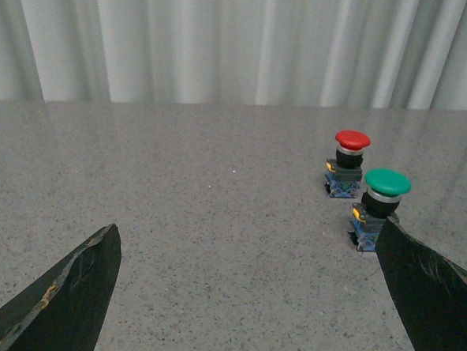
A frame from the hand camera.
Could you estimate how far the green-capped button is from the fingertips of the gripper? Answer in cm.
22.0
